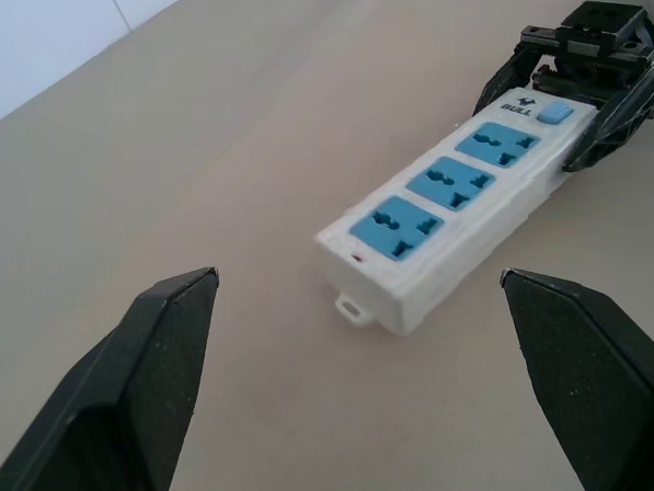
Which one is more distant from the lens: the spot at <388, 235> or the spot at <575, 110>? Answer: The spot at <575, 110>.
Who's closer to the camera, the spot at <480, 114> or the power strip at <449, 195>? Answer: The power strip at <449, 195>.
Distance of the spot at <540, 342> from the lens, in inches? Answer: 3.5 inches.
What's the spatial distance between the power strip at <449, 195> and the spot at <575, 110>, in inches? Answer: 3.9 inches.
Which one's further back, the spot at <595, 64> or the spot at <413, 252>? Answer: The spot at <595, 64>.
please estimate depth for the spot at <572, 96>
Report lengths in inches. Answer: 10.5 inches.
